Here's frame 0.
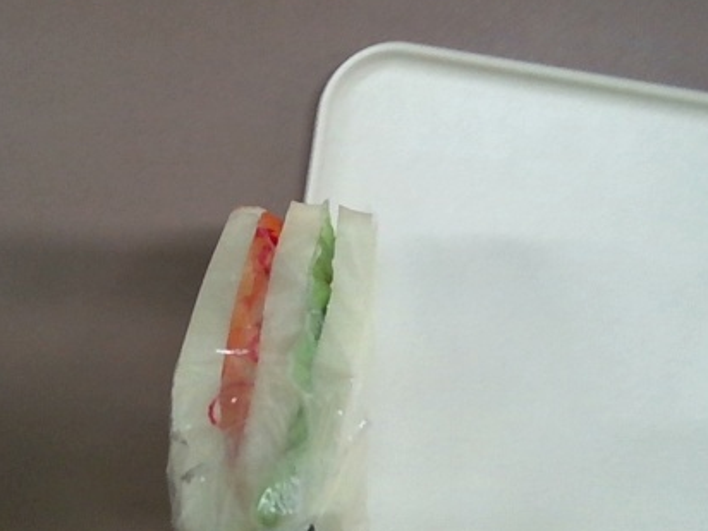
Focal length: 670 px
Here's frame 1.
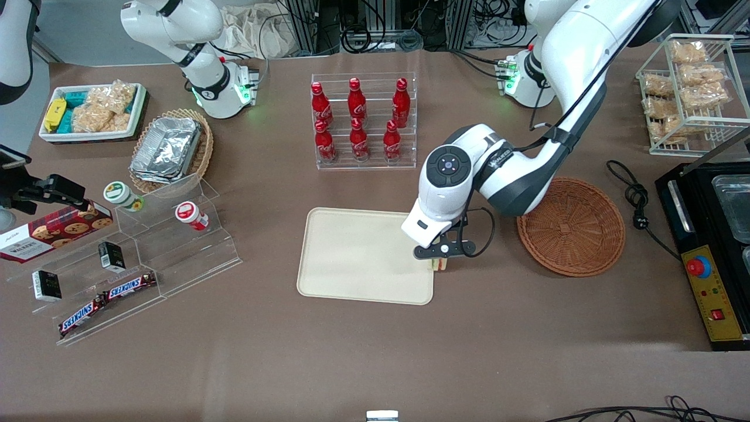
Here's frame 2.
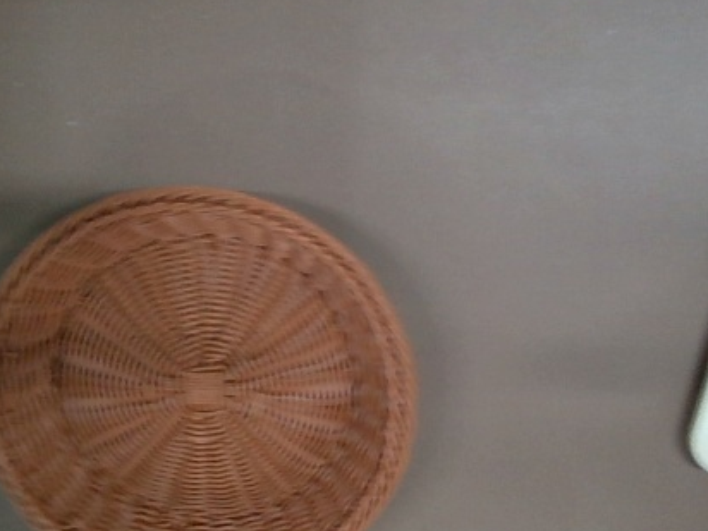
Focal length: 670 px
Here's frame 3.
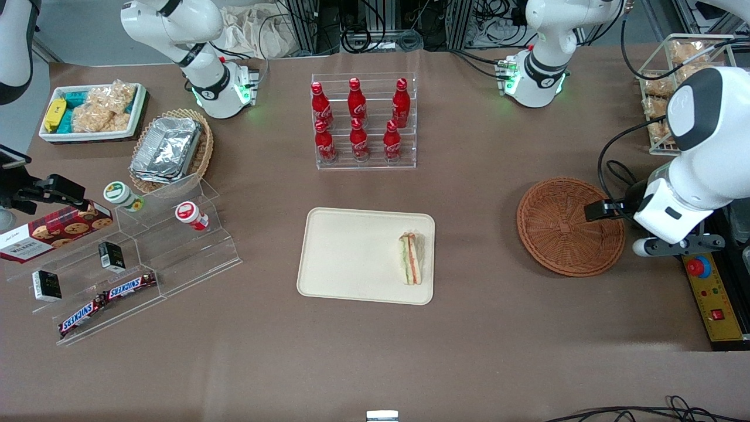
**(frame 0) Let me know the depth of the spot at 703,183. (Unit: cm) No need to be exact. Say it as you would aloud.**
Thirty-two centimetres

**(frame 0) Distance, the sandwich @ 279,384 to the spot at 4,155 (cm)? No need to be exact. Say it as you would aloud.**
Twenty-four centimetres

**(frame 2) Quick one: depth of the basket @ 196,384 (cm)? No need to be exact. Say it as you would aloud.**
Forty-eight centimetres

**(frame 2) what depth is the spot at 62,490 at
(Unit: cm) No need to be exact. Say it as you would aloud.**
Forty-six centimetres

